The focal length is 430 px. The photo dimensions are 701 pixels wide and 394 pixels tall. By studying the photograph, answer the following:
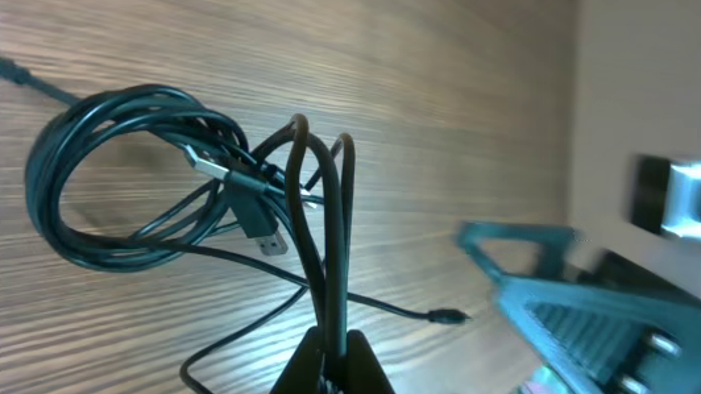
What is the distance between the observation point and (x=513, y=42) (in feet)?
1.950

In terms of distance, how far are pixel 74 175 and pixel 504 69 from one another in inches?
20.77

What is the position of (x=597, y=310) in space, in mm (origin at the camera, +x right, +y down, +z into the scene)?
(100, 46, 174)

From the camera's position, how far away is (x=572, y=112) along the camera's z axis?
30.89 inches

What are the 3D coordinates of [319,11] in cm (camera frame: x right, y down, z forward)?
(-2.5, -14.8, 34.0)

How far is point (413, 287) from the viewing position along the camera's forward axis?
457 millimetres

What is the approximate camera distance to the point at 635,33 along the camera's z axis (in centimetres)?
72.7

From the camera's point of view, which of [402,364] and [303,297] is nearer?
[303,297]

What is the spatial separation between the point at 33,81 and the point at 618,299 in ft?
0.936

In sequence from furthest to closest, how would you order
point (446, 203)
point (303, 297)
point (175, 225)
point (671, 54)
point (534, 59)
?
point (671, 54) → point (534, 59) → point (446, 203) → point (303, 297) → point (175, 225)

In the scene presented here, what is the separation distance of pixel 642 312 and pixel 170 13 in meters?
0.286

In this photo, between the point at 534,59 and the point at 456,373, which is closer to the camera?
the point at 456,373

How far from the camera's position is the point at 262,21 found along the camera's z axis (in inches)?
11.92

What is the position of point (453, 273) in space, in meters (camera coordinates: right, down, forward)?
(0.124, 0.092, 0.516)

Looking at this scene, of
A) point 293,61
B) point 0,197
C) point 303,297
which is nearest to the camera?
point 0,197

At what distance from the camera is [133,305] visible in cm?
25.0

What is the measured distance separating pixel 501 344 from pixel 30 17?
25.43 inches

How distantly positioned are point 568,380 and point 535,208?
551 mm

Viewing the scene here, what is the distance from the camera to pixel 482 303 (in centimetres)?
57.9

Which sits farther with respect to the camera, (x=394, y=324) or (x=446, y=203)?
(x=446, y=203)

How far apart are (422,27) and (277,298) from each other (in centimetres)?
30.6

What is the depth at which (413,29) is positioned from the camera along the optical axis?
16.94 inches

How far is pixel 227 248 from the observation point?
0.962ft
